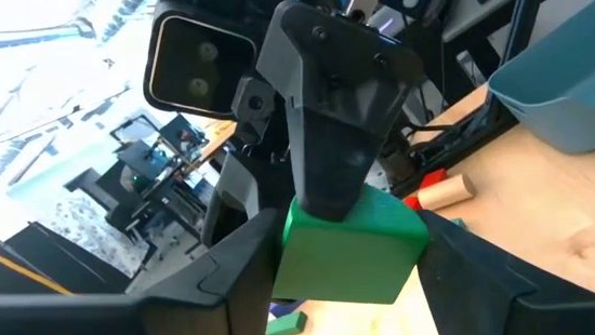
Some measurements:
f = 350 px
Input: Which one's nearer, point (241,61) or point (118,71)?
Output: Point (241,61).
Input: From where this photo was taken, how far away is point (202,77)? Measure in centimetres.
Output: Around 16.7 cm.
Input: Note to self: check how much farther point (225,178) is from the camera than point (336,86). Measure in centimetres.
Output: Around 4.0 cm.
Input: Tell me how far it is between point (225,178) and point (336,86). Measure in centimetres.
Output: Around 7.0 cm.
